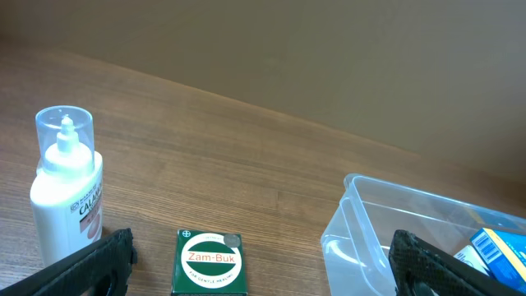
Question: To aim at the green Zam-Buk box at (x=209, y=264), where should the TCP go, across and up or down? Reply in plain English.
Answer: Go 4.9 cm left and 12.5 cm down.

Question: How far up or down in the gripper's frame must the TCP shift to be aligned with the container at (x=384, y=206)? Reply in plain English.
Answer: It's 13.0 cm down.

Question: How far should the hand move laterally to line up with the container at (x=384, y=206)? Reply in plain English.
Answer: Should be 14.4 cm right.

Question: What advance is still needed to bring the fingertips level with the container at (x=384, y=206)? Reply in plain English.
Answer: Close to 18.5 cm.

